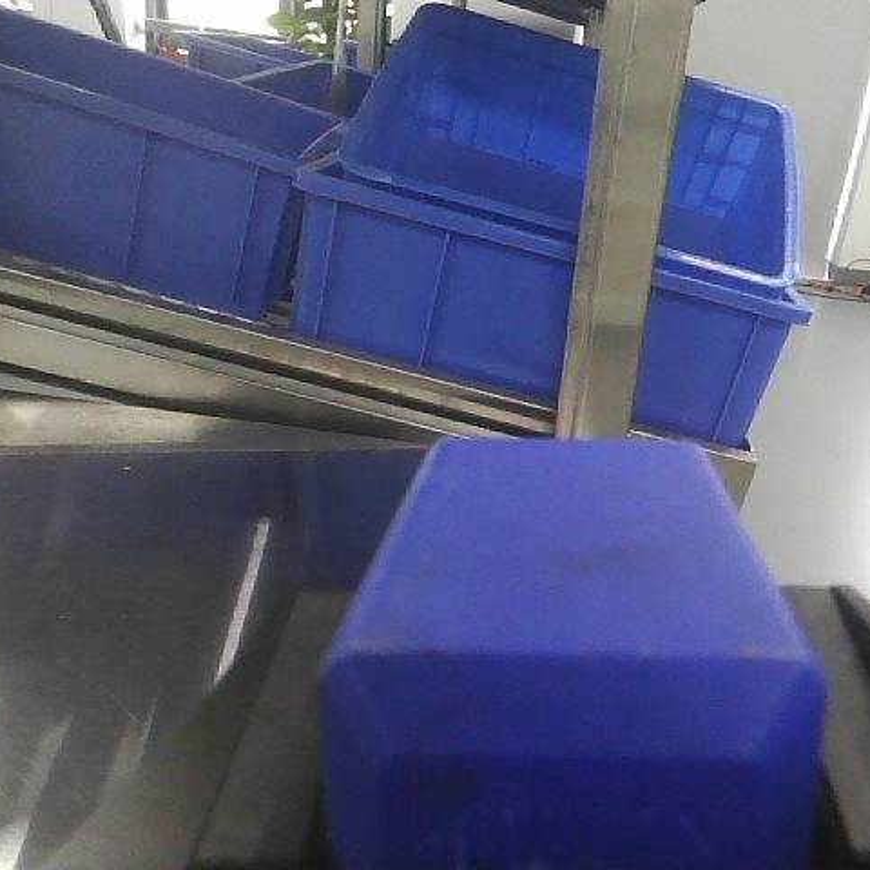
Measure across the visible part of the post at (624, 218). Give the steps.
Real span ≈ 6.4 cm
Opposite edges: (581, 212), (660, 224)
Apparent span = √((660 − 581)² + (224 − 212)²) = 80 px
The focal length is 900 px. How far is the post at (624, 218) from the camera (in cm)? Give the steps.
Depth = focal length × real span / apparent span = 900 × 6.4 / 80 = 72.0 cm
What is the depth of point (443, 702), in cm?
7.2
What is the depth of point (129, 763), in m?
0.412
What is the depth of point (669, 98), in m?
0.683
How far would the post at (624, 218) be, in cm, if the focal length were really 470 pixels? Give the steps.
Depth = focal length × real span / apparent span = 470 × 6.4 / 80 = 37.6 cm
